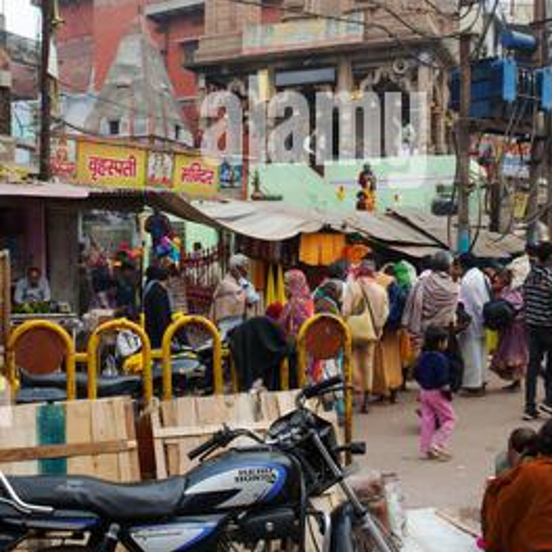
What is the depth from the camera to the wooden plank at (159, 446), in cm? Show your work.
Edge pixels: (154, 405), (162, 479)
Physical size parallel to the image plane: about 38.0 cm
Apparent size = sqrt((162 - 154)^2 + (479 - 405)^2) = 74 px
Focal length: about 840 px
Depth = focal length * physical size / apparent size = 840 * 38.0 / 74 = 431.4 cm
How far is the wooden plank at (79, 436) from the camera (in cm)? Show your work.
Edge pixels: (79, 400), (79, 474)
Physical size parallel to the image plane: about 38.2 cm
Apparent size = 474 - 400 = 74 px
Depth = focal length * physical size / apparent size = 840 * 38.2 / 74 = 433.6 cm
